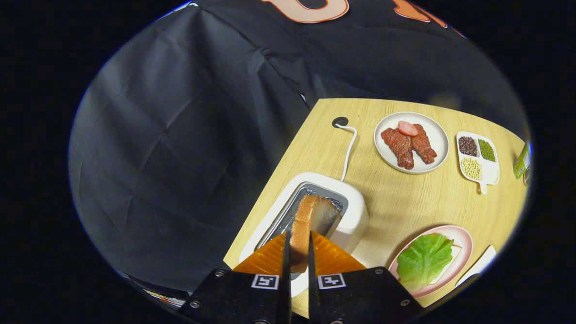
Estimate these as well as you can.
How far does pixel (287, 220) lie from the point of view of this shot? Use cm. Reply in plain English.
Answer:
Pixel (287, 220) is at a depth of 22.1 centimetres.
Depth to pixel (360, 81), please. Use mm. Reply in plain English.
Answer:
The distance from the camera to pixel (360, 81) is 595 millimetres.
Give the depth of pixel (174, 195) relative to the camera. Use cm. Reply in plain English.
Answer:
Looking through the camera, pixel (174, 195) is about 60.4 centimetres away.
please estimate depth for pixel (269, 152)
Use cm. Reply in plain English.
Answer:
Looking through the camera, pixel (269, 152) is about 104.2 centimetres away.
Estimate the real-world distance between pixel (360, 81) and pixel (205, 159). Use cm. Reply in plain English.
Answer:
The actual distance between pixel (360, 81) and pixel (205, 159) is close to 87.1 centimetres.
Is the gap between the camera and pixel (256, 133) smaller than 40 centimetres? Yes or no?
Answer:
no
